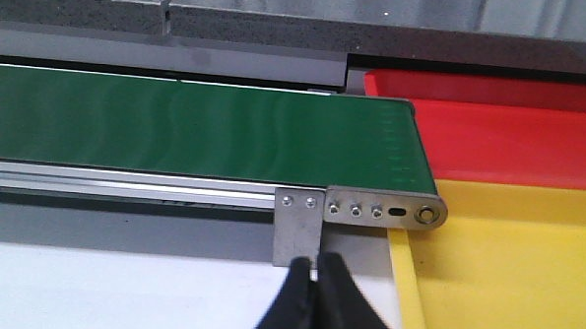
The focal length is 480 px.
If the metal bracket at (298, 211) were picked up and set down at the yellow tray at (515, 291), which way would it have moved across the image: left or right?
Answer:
Right
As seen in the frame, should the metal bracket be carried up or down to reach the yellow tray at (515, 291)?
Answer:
Down
